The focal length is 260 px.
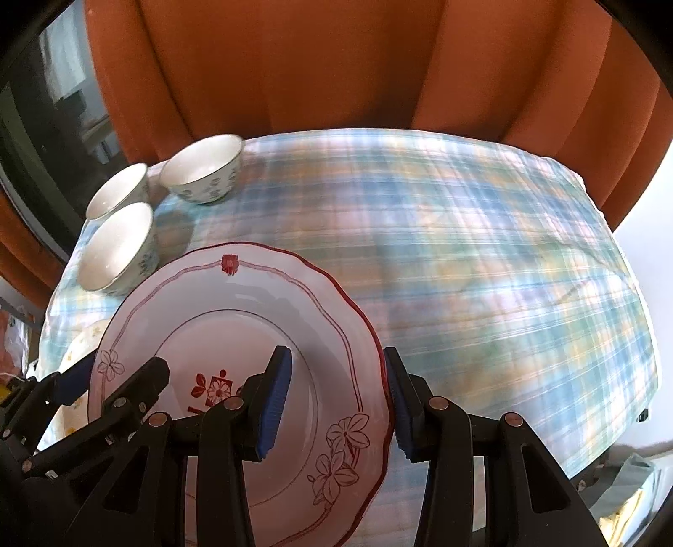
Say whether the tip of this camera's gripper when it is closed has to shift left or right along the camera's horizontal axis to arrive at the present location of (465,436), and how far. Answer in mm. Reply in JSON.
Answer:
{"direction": "right", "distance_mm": 36}

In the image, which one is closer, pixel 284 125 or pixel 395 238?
pixel 395 238

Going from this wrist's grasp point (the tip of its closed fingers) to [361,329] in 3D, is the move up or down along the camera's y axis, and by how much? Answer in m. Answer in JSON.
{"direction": "up", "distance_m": 0.020}

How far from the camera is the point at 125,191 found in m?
0.306

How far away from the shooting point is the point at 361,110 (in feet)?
1.285

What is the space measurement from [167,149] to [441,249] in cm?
53.1

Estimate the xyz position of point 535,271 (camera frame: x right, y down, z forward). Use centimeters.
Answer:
(26.9, -2.2, 27.0)

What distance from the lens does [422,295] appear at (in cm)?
25.7

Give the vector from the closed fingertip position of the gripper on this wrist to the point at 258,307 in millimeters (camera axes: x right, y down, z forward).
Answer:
(-41, -26, 4)

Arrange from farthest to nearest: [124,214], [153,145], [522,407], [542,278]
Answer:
1. [153,145]
2. [542,278]
3. [124,214]
4. [522,407]

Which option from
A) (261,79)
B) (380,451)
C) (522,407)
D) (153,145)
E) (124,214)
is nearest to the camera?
(380,451)

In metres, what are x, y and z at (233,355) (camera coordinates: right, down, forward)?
(-0.055, 0.037, 0.131)

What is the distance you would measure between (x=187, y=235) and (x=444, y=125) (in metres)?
0.488

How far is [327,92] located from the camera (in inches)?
14.00

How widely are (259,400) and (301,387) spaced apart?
0.150 ft

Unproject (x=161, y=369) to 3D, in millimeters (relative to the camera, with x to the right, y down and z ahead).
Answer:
(-98, 46, 117)

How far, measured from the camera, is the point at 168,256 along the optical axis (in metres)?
0.284

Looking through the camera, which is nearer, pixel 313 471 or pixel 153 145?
pixel 313 471

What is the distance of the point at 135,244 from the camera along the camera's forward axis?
254 mm

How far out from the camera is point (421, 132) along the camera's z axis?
1.332 ft

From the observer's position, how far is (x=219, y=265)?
133 mm

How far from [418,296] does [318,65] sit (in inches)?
15.23

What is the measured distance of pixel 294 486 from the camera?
9.4 cm

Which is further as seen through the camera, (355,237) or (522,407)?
(355,237)

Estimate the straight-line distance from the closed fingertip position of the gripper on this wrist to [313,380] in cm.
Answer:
1.8

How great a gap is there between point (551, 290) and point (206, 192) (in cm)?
46.4

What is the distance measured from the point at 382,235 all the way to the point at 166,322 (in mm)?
241
